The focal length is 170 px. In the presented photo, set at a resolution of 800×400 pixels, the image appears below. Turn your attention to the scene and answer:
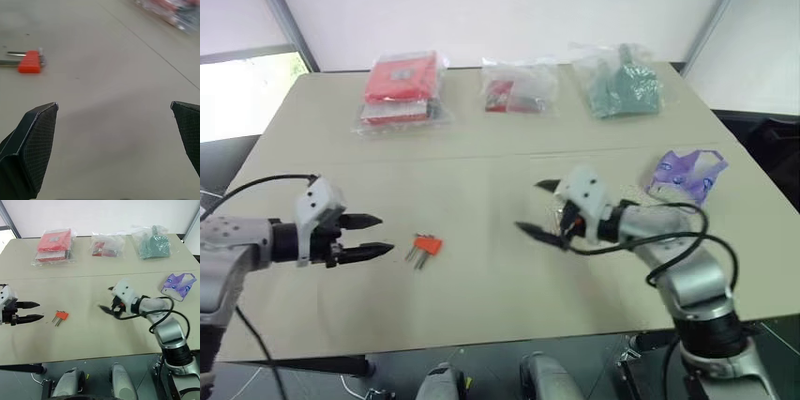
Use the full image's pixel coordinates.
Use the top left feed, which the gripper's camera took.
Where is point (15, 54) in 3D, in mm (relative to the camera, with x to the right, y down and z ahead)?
(-133, -71, 252)

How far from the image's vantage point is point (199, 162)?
0.255 feet

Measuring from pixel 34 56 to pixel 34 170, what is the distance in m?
0.215

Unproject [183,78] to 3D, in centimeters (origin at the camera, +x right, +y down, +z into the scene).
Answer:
(14.5, -3.8, 29.4)

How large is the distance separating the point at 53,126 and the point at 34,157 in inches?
1.18

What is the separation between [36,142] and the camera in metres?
0.068

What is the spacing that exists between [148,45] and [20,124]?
333mm

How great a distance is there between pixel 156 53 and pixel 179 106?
10.36 inches

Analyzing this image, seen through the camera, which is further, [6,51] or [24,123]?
[6,51]

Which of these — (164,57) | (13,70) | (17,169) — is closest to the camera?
(17,169)

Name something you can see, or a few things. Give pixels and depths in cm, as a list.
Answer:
- holder [29, 62]: 23.4 cm

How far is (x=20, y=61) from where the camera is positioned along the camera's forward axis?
24.2cm

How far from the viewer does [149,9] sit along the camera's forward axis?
42.3 cm

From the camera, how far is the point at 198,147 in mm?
78

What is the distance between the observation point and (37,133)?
0.226 ft

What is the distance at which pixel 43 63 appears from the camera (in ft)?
0.827

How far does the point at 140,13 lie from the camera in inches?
16.92

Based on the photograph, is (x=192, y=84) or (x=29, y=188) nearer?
(x=29, y=188)
